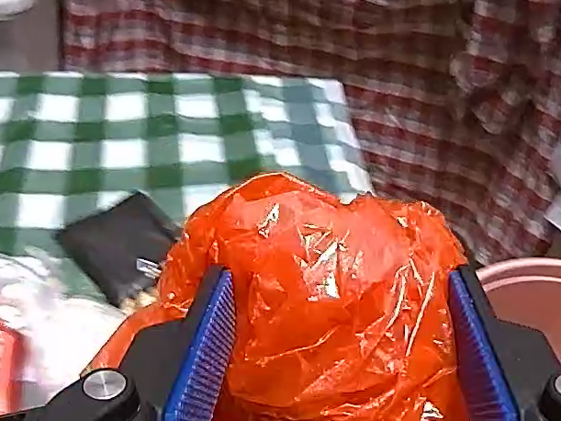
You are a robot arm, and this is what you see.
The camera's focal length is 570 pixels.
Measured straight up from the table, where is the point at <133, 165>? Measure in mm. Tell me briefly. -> It's 0 mm up.
